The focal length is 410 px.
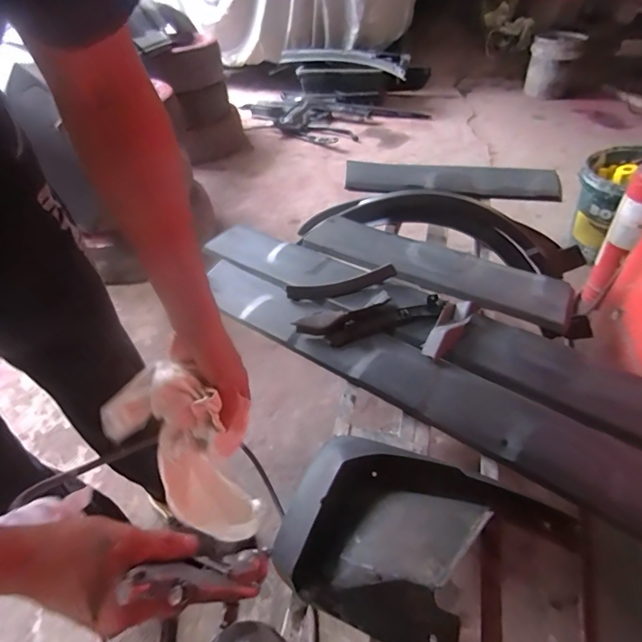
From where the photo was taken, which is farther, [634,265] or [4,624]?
[634,265]

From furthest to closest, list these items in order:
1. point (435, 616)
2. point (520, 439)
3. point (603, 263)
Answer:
point (603, 263)
point (520, 439)
point (435, 616)

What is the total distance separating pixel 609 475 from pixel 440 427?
0.797 feet

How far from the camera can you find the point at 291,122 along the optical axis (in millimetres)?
2423

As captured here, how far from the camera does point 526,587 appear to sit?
795 millimetres

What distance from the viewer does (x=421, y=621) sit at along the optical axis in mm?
471

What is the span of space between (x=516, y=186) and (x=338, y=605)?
109.1cm

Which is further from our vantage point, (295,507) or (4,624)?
(4,624)

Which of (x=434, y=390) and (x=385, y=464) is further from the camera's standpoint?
(x=434, y=390)

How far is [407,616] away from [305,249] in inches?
29.58

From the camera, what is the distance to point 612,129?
2.274 metres

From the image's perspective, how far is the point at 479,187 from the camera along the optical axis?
3.887 feet

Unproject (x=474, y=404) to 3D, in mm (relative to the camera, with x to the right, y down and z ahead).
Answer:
(258, 140, 693)

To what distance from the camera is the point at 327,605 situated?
517 mm

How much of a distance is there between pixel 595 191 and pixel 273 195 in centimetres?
137.3

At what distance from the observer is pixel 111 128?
0.357m

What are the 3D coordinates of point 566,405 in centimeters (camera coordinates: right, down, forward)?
(41.9, 14.3, 70.3)

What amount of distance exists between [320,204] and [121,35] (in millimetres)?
1590

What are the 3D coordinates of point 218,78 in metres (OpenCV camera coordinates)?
(-0.553, -1.312, 2.228)

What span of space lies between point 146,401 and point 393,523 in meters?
0.355

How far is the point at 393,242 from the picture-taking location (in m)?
1.015

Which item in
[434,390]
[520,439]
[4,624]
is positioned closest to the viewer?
[520,439]

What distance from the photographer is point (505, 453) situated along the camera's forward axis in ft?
2.078
